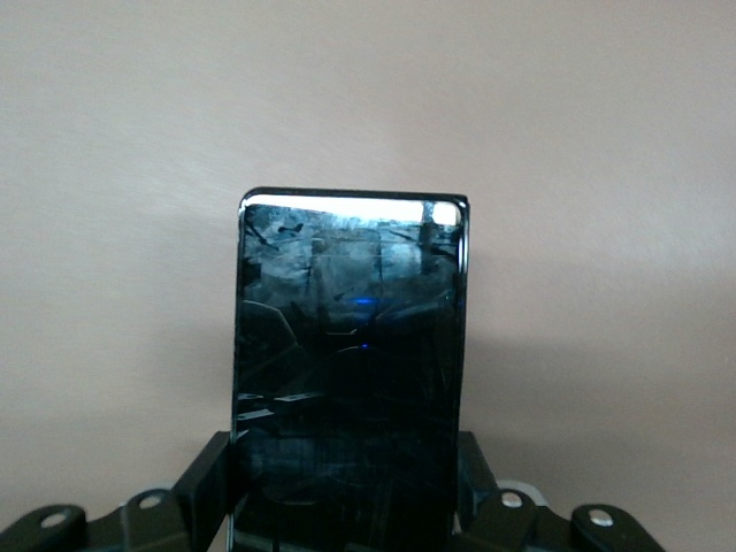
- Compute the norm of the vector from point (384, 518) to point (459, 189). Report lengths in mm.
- 134 millimetres.
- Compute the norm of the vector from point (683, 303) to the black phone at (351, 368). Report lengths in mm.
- 171 millimetres.
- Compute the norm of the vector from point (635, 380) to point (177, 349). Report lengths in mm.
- 208 millimetres.
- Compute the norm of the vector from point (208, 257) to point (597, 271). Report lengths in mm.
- 174 millimetres.
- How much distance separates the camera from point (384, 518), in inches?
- 5 inches.
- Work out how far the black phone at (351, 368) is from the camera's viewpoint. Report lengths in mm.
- 136 millimetres.
